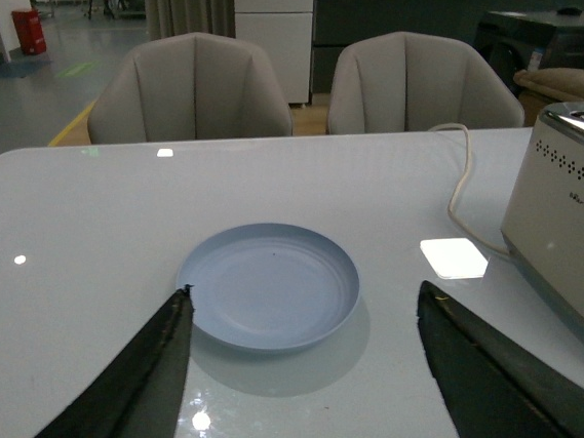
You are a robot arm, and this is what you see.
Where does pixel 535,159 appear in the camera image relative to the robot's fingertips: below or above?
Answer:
above
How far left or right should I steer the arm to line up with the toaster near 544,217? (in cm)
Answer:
29.8 right
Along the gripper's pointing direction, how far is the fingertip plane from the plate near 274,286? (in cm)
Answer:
27.2
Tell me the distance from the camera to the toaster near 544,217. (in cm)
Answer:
43.1
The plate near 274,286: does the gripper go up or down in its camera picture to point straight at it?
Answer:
down
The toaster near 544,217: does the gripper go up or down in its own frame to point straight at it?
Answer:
down
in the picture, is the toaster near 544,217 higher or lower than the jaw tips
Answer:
higher
